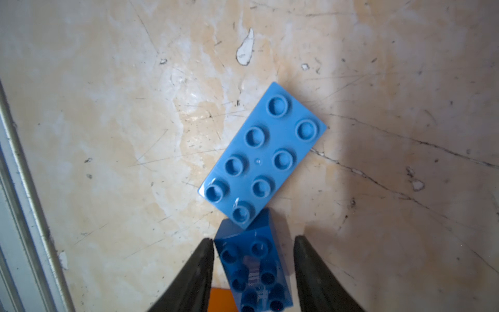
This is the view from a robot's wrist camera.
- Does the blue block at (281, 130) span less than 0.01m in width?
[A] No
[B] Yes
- [A] No
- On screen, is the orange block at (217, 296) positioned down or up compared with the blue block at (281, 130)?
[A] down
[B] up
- [A] down
